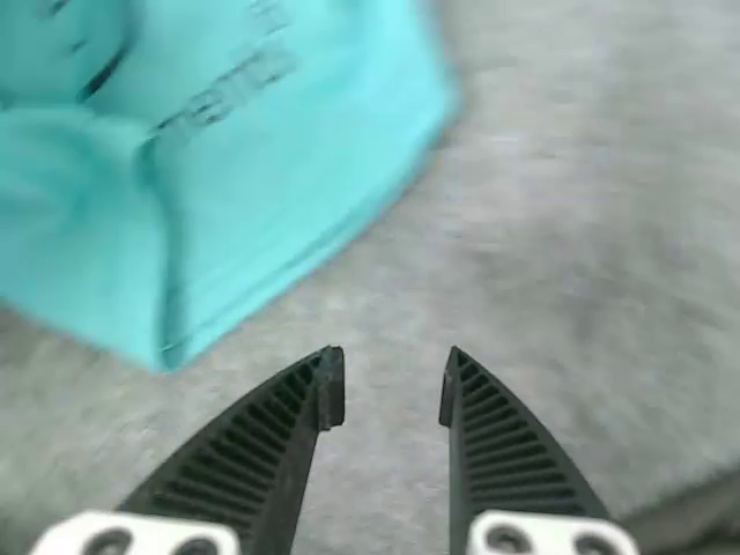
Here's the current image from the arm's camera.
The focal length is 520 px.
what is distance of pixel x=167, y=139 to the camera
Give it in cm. 20.5 centimetres
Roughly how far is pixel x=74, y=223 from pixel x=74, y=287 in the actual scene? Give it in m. 0.026 metres
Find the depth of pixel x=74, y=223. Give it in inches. 8.1 inches
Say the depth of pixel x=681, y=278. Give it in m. 0.238 metres
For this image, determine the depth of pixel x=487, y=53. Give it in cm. 21.3 centimetres
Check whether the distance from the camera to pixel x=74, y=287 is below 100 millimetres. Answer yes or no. no
